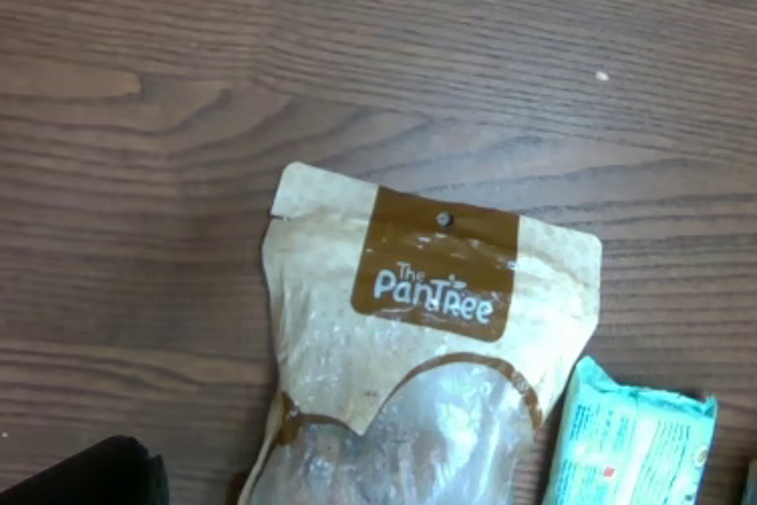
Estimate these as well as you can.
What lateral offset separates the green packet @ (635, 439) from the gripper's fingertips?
For the fingers to line up with the green packet @ (635, 439), the hand should shift 7.7 centimeters to the right.
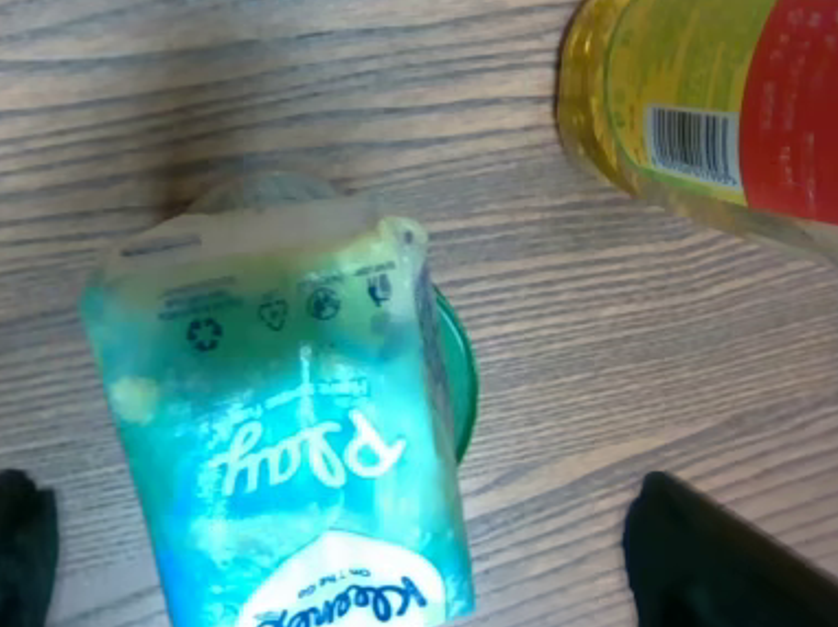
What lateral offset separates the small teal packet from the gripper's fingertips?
For the fingers to line up with the small teal packet, the hand should shift 0.8 centimeters to the left.
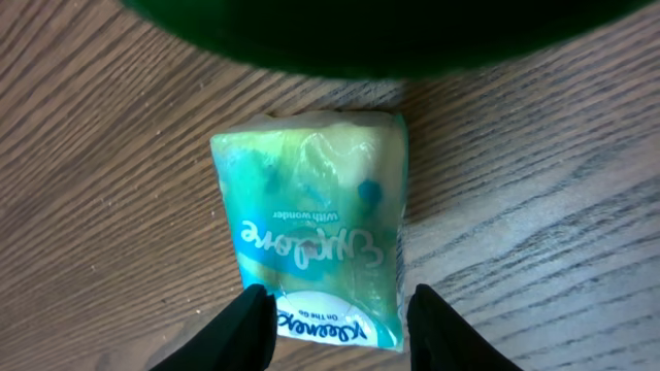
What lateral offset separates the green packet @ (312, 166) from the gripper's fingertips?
For the fingers to line up with the green packet, the hand should shift 0.4 centimeters to the left.
